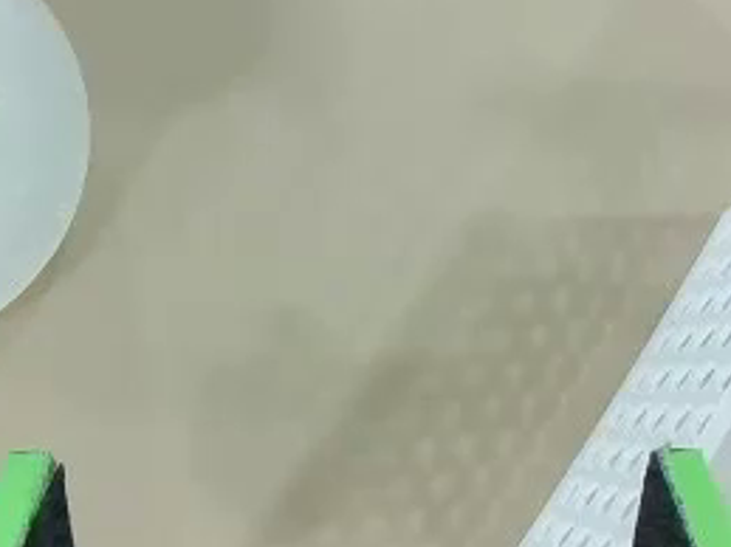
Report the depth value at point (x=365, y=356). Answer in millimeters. 269 mm
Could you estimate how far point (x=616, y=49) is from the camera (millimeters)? 289 mm
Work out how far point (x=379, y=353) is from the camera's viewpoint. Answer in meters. 0.269 m
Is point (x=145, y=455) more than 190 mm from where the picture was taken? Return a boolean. true
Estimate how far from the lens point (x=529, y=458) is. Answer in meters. 0.277 m
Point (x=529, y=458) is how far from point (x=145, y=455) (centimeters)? 10.3 cm
